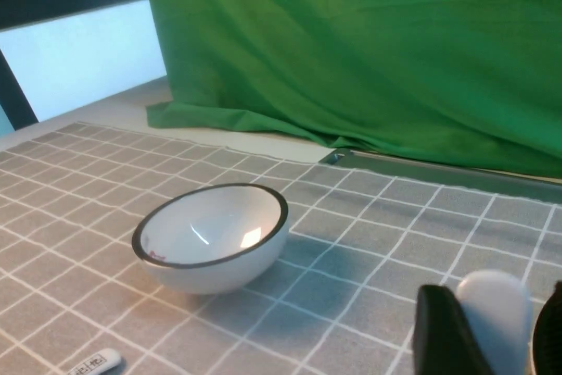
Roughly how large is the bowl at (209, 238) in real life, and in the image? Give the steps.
True size: about 9.8 cm
Edges: (138, 259), (287, 221)
Size in pixels = sqrt((287 - 138)^2 + (259 - 221)^2) = 154 px
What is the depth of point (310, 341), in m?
0.297
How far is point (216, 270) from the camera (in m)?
0.301
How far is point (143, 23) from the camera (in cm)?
98.0
